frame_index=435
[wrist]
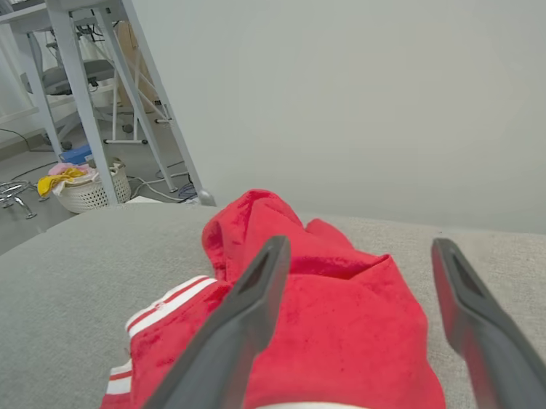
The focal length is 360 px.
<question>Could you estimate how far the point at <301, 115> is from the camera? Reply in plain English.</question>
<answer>It's 25.9 in away.</answer>
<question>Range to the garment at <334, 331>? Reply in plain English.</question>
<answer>8.5 in, roughly.</answer>
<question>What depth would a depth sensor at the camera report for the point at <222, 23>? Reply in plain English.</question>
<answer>It's roughly 25.8 in from the lens.</answer>
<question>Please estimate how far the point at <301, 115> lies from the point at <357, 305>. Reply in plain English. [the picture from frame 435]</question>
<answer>19.2 in or so.</answer>
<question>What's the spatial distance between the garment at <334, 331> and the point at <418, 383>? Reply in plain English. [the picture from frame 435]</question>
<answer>2.3 in or so.</answer>
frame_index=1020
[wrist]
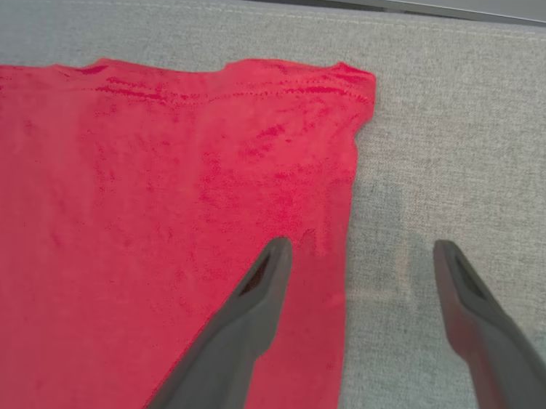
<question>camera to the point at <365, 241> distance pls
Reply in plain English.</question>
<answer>It's roughly 6.6 in from the lens.</answer>
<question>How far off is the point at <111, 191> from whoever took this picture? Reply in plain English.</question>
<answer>Roughly 8.0 in from the viewpoint.</answer>
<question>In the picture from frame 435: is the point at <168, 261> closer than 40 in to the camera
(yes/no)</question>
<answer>yes</answer>
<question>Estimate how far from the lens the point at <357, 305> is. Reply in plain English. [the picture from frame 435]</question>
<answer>The point at <357, 305> sits about 8.9 in away.</answer>
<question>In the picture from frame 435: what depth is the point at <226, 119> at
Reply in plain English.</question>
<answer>That's 30.3 in.</answer>
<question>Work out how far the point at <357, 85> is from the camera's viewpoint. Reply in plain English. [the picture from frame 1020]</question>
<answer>It's roughly 7.0 in from the lens.</answer>
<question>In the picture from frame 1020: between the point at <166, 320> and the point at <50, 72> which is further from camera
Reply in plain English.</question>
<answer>Farther: the point at <50, 72></answer>
